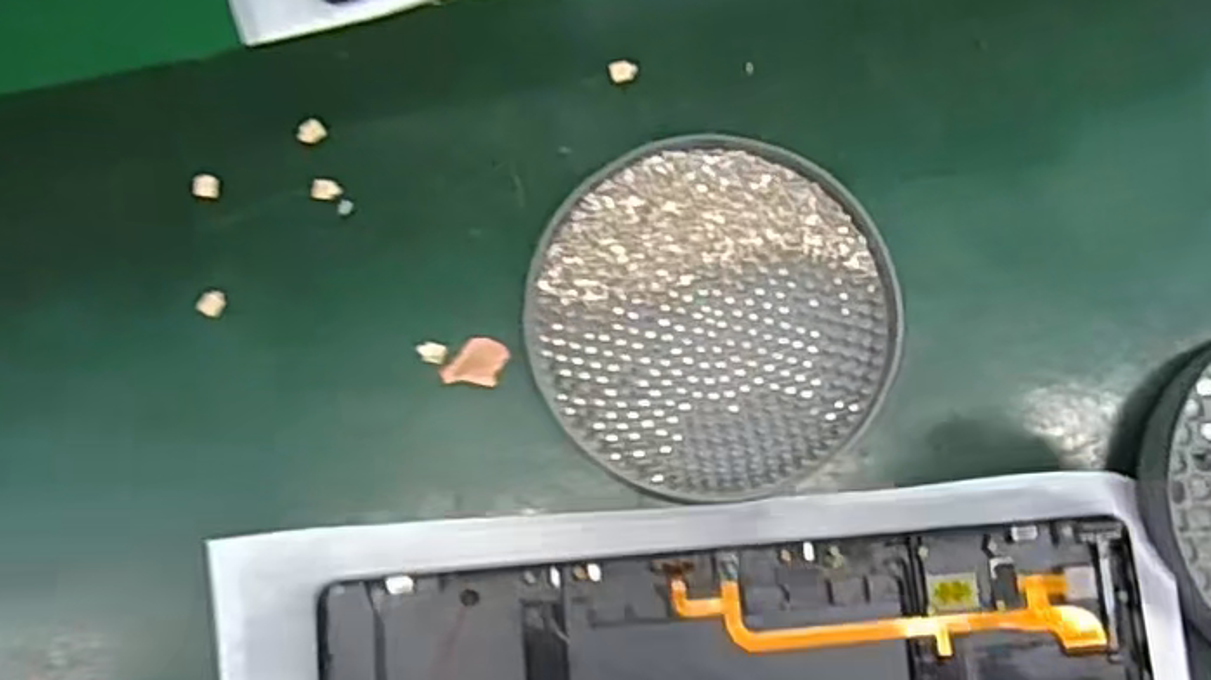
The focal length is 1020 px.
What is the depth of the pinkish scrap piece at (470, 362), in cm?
33.1
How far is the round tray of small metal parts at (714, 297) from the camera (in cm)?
32.3
